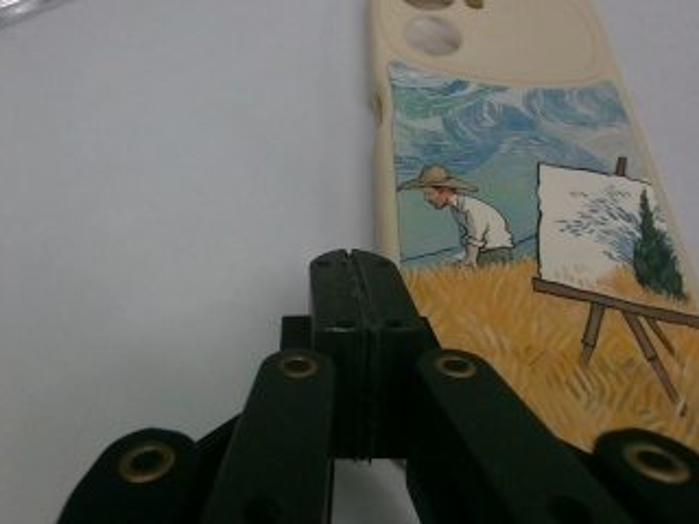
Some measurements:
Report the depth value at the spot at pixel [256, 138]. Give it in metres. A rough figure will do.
About 0.14m.

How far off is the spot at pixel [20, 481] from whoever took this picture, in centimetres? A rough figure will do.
About 9cm.

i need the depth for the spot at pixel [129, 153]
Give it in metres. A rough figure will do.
About 0.13m.

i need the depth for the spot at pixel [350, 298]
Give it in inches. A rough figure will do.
About 3in.

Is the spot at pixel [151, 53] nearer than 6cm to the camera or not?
No.

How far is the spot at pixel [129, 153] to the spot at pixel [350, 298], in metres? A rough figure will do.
About 0.09m.

